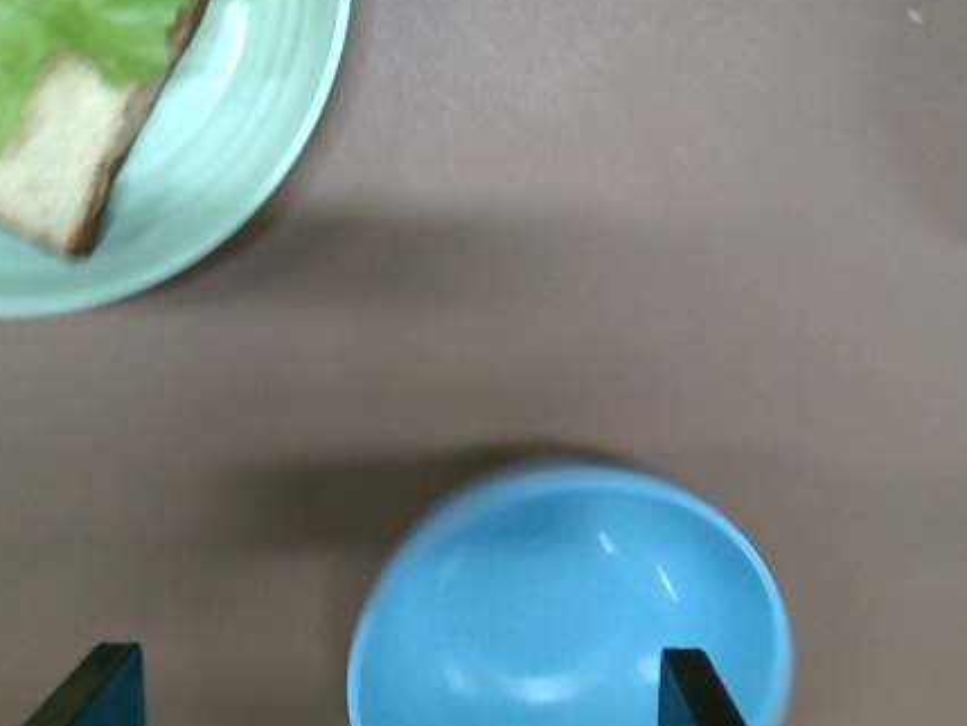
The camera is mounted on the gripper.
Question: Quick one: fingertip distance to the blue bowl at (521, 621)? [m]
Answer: 0.146 metres

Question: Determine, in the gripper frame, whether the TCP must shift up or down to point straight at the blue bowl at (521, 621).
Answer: down

